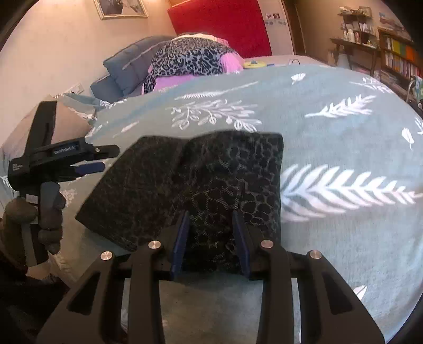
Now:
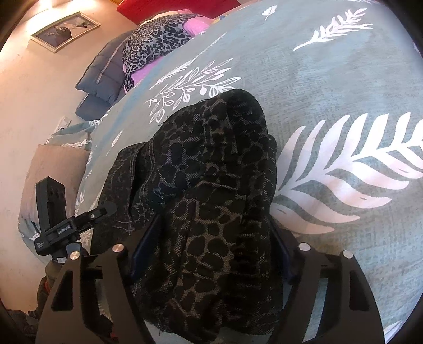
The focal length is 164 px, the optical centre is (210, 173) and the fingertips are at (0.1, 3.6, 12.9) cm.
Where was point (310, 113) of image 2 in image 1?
[303, 158]
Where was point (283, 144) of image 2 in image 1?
[282, 170]
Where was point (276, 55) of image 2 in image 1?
[292, 115]
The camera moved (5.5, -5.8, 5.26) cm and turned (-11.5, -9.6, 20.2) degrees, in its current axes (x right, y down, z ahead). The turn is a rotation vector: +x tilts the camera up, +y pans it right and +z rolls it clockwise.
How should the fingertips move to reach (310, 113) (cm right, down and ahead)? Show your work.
Same point in image 1: (303, 158)
Lens distortion: significant, but it mostly cancels in the depth
Corrected for the turn = (303, 158) rotated by (11.5, 9.6, -20.2) degrees = (331, 77)
Disparity in y = 77 - 113 = -36 px
Pixels from centre = 77 - 173 = -96 px
Depth = (focal length * move down - pixels from centre * move ahead) / disparity = (164 * (-5.8) - (-96) * 5.26) / (-36) = (-951.2 - (-504.96)) / (-36) = -446.24 / (-36) = 12.4 cm
Right of the camera ~ 9.3 cm
Down from the camera ~ -5.6 cm
Offset = (right, down, depth) - fingertips = (9.3, -5.6, 12.4) - (0.1, 3.6, 12.9) = (9.2, -9.2, -0.5) cm
Between the fingers? no
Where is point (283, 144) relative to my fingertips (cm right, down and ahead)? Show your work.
Same point in image 1: (282, 170)
Lens distortion: small
Corrected for the turn = (282, 170) rotated by (11.5, 9.6, -20.2) degrees = (309, 101)
Disparity in y = 101 - 144 = -43 px
Pixels from centre = 101 - 173 = -72 px
Depth = (focal length * move down - pixels from centre * move ahead) / disparity = (164 * (-5.8) - (-72) * 5.26) / (-43) = (-951.2 - (-378.72)) / (-43) = -572.48 / (-43) = 13.3 cm
Right of the camera ~ 6.4 cm
Down from the camera ~ -2.6 cm
Offset = (right, down, depth) - fingertips = (6.4, -2.6, 13.3) - (0.1, 3.6, 12.9) = (6.3, -6.2, 0.4) cm
Between the fingers? no
